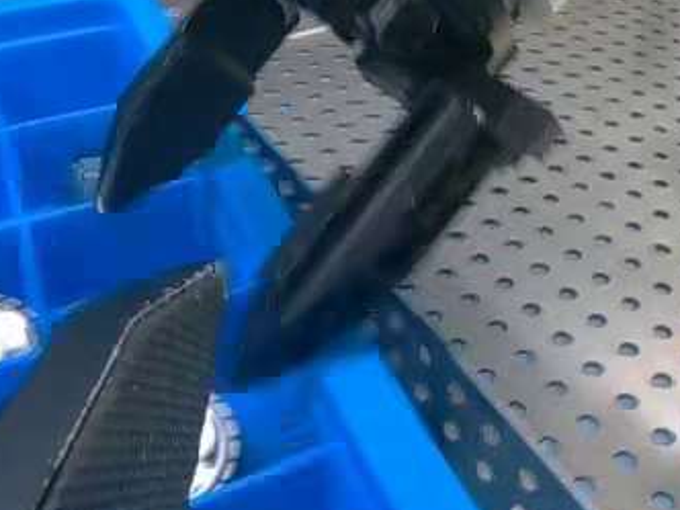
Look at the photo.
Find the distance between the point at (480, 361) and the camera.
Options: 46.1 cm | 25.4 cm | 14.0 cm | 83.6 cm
25.4 cm
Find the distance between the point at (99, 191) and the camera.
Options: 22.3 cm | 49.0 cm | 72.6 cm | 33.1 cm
22.3 cm
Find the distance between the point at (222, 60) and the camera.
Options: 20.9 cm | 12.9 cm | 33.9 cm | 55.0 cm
20.9 cm
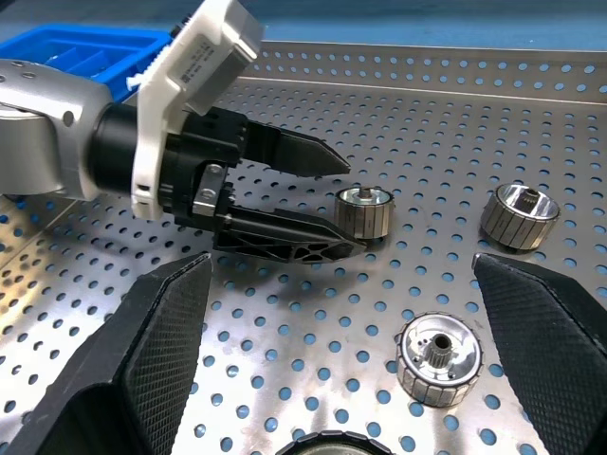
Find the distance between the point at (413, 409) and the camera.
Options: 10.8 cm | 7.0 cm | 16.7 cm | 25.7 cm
16.7 cm
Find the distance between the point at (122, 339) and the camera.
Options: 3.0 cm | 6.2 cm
6.2 cm
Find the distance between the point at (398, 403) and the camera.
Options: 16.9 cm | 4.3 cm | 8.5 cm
16.9 cm
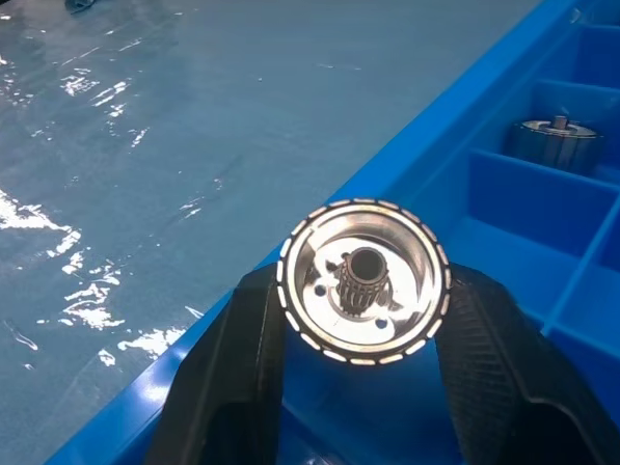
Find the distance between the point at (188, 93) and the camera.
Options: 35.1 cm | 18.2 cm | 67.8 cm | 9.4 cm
35.1 cm
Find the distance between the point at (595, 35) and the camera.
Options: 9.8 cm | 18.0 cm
18.0 cm
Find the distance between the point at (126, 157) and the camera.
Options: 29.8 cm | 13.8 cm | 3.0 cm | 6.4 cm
29.8 cm
